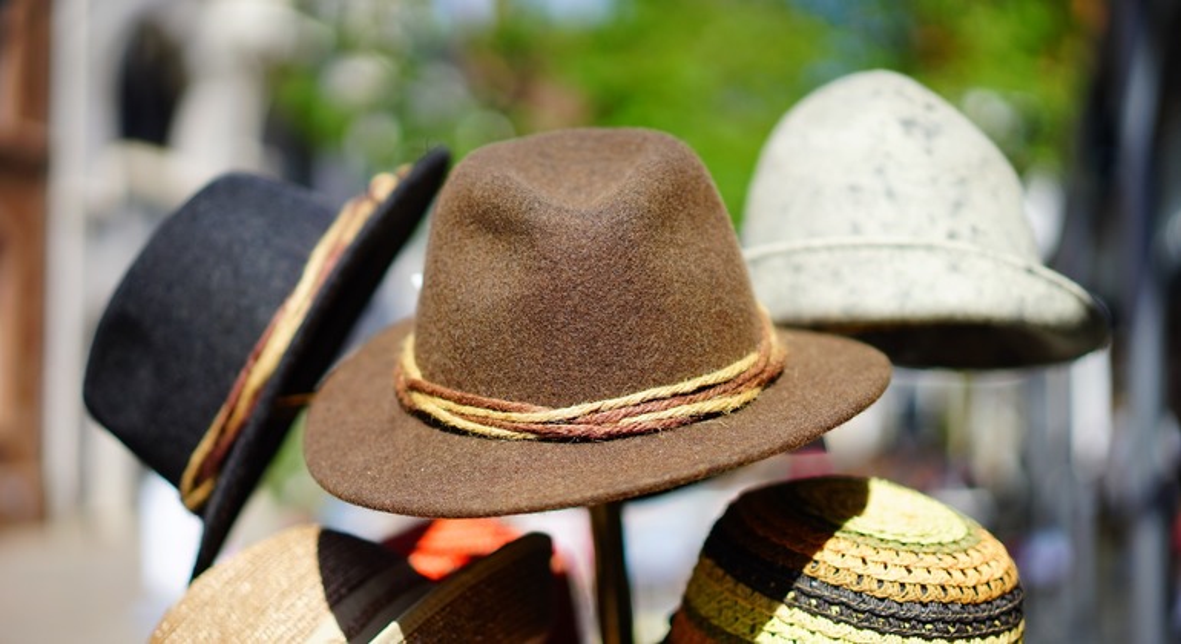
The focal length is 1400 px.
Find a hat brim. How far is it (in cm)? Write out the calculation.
Pixel: (562, 473)
Endpoints: (309, 463), (879, 394)
Size in pixels = sqrt((879 - 309)^2 + (463 - 394)^2) = 574 px
Physical size: about 26.3 cm
Distance from the camera = focal length * physical size / size in pixels = 1400 * 26.3 / 574 = 64.1 cm
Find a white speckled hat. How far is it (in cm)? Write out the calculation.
Pixel: (905, 233)
Endpoints: (770, 138), (1083, 353)
Size in pixels = sqrt((1083 - 770)^2 + (353 - 138)^2) = 380 px
Physical size: about 21.5 cm
Distance from the camera = focal length * physical size / size in pixels = 1400 * 21.5 / 380 = 79.2 cm
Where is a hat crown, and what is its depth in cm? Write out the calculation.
Pixel: (582, 270)
Endpoints: (422, 292), (738, 252)
Size in pixels = sqrt((738 - 422)^2 + (292 - 252)^2) = 319 px
Physical size: about 14.8 cm
Distance from the camera = focal length * physical size / size in pixels = 1400 * 14.8 / 319 = 65.0 cm
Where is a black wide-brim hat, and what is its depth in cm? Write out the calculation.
Pixel: (227, 321)
Endpoints: (132, 450), (439, 149)
Size in pixels = sqrt((439 - 132)^2 + (450 - 149)^2) = 430 px
Physical size: about 24.0 cm
Distance from the camera = focal length * physical size / size in pixels = 1400 * 24.0 / 430 = 78.1 cm
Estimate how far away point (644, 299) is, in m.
0.640
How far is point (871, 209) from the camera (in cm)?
78.9
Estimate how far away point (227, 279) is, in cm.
77.3
